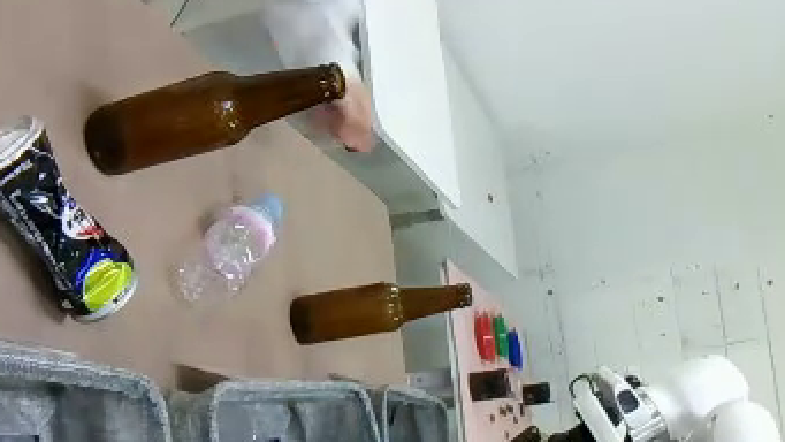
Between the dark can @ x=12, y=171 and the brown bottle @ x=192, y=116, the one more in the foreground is the dark can.
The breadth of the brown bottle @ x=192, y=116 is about 5 cm.
